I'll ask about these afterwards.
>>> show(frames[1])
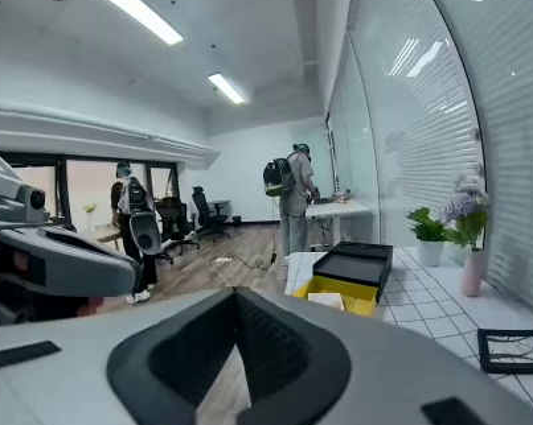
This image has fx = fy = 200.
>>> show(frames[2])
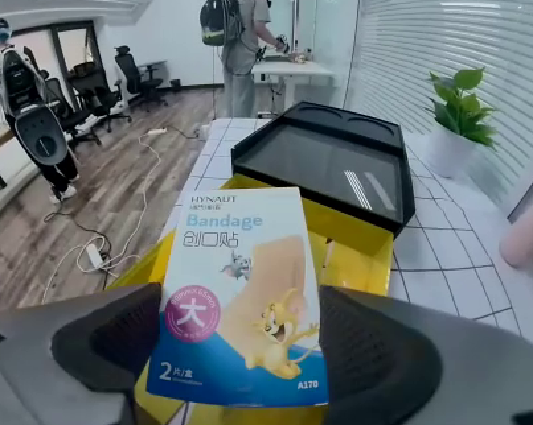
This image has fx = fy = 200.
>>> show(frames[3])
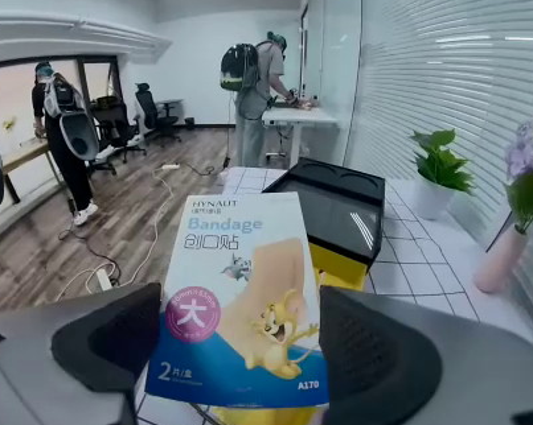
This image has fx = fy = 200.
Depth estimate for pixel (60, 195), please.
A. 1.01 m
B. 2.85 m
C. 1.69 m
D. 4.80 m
C

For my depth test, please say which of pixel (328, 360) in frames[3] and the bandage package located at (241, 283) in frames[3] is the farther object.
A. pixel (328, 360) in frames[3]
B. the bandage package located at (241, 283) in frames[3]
B

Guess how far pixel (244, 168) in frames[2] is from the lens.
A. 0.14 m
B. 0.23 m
B

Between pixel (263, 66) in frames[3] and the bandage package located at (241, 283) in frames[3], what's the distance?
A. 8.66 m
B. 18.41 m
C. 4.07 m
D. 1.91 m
D

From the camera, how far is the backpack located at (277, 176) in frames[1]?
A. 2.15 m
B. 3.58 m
A

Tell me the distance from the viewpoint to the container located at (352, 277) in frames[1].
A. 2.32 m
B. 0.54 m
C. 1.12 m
B

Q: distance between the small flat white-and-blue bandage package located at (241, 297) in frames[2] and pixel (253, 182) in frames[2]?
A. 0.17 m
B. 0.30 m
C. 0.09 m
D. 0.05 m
A

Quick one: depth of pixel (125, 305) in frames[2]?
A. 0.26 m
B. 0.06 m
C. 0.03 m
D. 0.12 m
B

